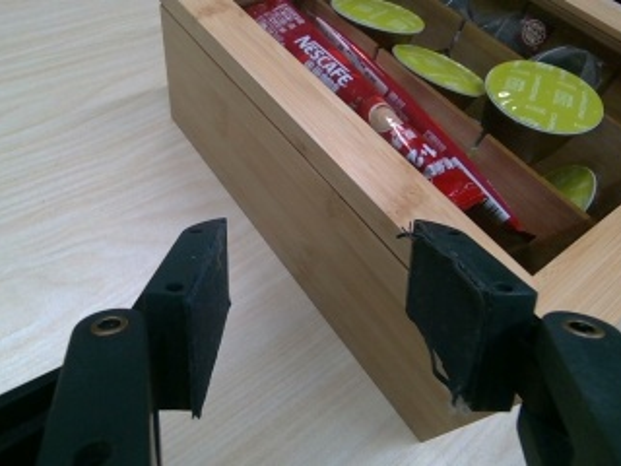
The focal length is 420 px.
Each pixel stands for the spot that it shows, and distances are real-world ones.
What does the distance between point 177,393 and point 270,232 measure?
0.14 m

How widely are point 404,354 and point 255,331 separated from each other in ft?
0.23

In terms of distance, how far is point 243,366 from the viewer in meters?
0.19

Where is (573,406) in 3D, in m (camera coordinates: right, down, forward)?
(0.035, 0.023, 0.059)

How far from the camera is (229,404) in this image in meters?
0.18

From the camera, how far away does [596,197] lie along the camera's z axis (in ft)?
0.71

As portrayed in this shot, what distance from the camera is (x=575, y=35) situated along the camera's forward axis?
26.5 centimetres

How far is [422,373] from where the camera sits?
158 millimetres

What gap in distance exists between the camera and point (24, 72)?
0.27 meters

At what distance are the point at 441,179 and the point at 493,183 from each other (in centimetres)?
3.6

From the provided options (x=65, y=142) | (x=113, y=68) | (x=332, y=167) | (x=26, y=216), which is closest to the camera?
(x=332, y=167)

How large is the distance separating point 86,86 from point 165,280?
0.834 ft

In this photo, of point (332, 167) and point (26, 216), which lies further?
point (26, 216)

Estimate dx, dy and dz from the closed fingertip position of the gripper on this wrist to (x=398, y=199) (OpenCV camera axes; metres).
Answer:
(0.026, -0.019, 0.026)

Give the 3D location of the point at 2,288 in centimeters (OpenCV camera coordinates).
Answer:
(-14.3, 2.6, 18.6)

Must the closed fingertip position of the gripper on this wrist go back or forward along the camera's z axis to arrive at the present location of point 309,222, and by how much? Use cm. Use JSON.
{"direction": "forward", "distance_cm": 6.4}

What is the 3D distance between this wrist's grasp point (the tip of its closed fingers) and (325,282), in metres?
0.08

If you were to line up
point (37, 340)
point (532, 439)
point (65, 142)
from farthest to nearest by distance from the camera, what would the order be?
point (65, 142)
point (37, 340)
point (532, 439)

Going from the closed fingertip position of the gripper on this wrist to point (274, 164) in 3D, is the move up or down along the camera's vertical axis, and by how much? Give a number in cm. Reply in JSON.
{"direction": "up", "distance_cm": 3.7}

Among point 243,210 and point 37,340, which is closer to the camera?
point 37,340

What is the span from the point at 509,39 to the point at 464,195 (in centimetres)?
16.4

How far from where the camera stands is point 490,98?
0.20 m

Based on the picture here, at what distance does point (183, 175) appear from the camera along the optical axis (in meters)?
0.24

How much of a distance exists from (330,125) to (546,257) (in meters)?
0.10

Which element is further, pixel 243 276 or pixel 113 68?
pixel 113 68

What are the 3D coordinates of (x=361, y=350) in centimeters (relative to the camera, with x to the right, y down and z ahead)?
(2.2, 5.2, 18.9)

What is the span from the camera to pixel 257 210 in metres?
0.22
